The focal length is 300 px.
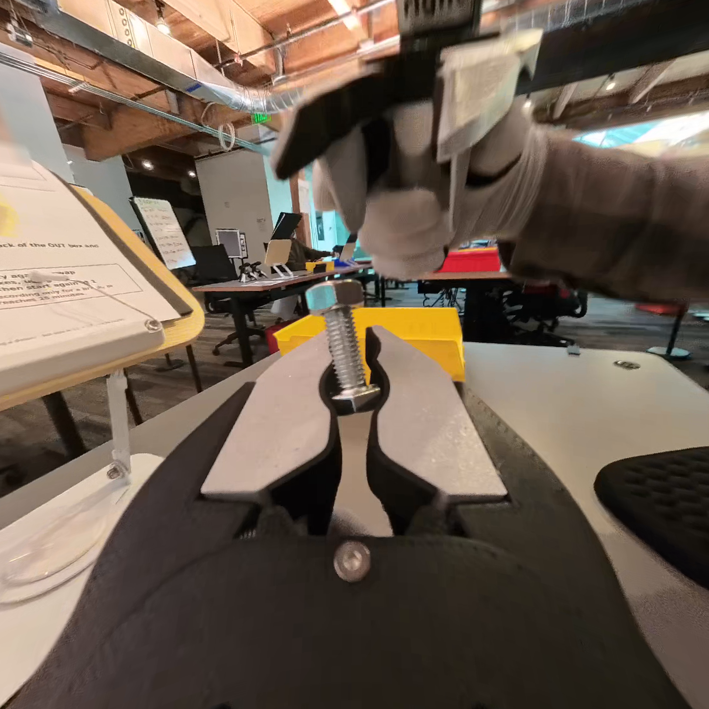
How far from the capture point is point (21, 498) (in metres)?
0.319

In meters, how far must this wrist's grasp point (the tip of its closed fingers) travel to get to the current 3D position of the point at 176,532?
0.103

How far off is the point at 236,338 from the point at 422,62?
12.237 feet

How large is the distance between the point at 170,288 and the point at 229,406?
29.6 centimetres

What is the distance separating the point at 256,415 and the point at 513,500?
0.064 meters

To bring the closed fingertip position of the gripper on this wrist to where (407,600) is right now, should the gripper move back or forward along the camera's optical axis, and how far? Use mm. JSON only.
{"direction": "back", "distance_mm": 98}

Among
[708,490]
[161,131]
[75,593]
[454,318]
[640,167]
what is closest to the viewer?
[640,167]

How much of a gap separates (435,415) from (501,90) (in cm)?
9.9

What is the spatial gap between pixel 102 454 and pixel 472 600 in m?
0.491

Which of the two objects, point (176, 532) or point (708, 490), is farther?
point (708, 490)

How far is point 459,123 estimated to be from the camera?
7.6 centimetres

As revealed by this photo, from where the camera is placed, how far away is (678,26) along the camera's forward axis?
2.612 m

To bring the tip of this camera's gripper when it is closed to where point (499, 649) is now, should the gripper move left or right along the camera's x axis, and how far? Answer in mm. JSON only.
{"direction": "right", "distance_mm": 19}

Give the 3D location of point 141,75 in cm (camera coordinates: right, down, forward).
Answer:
(-268.0, -350.1, 373.8)

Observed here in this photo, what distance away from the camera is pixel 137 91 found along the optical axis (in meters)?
3.881

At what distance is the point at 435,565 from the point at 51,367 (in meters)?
0.262

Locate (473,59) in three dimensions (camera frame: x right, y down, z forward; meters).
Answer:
(0.035, -0.088, 0.088)

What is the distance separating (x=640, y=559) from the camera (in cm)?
21.7

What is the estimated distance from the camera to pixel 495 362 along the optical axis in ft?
1.873

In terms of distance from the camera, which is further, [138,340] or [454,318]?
[454,318]

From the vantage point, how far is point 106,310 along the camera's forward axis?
25.4cm

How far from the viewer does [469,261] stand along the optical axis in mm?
1654

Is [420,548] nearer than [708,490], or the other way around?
[420,548]

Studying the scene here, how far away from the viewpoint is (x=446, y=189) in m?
0.160

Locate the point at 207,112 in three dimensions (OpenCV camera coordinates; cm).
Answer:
(-223.3, -367.6, 452.5)

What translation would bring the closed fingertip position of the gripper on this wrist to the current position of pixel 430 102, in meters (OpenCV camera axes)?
(0.039, -0.120, 0.012)

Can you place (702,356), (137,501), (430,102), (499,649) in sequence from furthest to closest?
(702,356)
(430,102)
(137,501)
(499,649)
